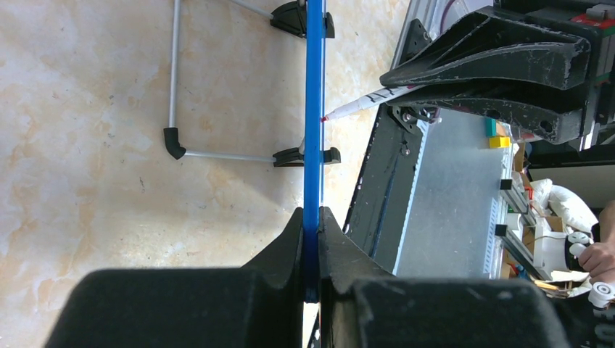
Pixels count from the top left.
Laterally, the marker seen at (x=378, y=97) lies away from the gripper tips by 5.0 cm right.
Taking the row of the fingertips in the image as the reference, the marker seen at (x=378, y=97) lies above it.
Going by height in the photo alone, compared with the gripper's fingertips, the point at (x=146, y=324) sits lower.
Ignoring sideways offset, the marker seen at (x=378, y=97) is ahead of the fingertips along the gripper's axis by 11.6 cm.
